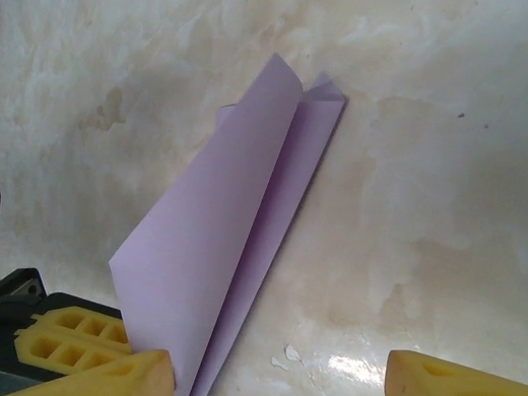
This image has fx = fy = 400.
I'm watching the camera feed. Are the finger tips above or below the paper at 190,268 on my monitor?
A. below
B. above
A
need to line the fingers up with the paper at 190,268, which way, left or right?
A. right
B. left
B
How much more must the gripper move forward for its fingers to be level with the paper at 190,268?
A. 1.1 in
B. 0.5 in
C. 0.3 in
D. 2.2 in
D
